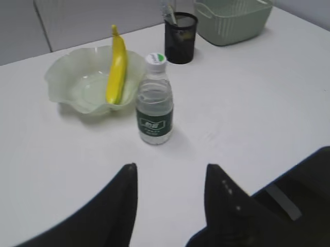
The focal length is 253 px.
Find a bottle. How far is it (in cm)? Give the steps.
Location: (155, 100)
Edge pixels: (136, 98), (172, 98)
Apparent size = 172 − 136 = 36 px
Real size ≈ 5.8 cm
Depth = focal length × real size ÷ apparent size = 253 × 5.8 ÷ 36 = 40.8 cm
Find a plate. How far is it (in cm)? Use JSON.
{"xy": [64, 83], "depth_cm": 53.6}
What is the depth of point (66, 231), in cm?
6.7
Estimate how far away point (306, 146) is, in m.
0.470
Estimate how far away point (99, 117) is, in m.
0.507
